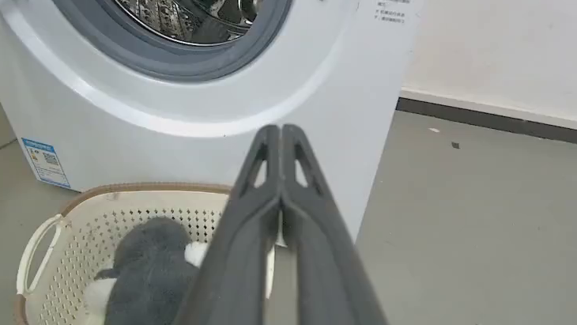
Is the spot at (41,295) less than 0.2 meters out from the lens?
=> no
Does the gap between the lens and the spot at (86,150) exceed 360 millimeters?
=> yes
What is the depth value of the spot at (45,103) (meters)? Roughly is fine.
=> 0.58 meters
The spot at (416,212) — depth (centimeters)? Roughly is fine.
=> 80 centimeters
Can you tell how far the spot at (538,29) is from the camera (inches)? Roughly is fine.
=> 32 inches
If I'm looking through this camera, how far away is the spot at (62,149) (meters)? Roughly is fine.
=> 0.65 meters
